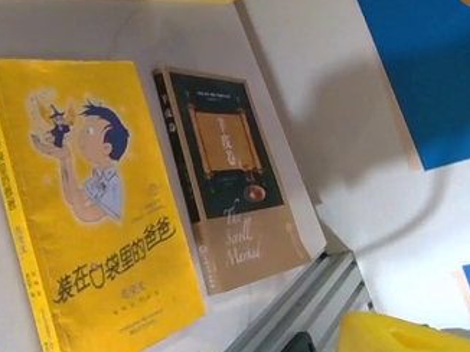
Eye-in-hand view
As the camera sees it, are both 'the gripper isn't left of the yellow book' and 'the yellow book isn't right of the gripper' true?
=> yes
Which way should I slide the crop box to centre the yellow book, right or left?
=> left
